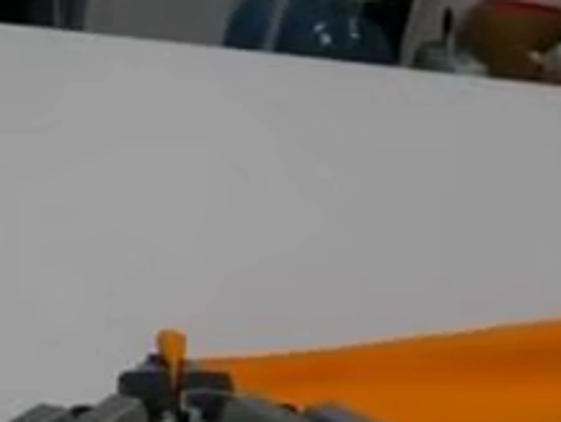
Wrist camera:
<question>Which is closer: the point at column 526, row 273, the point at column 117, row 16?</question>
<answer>The point at column 526, row 273.</answer>
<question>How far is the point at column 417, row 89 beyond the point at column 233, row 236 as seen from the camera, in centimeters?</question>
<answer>17.9 cm more distance.</answer>
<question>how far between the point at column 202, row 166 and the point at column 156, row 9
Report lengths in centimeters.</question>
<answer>~126.2 cm</answer>
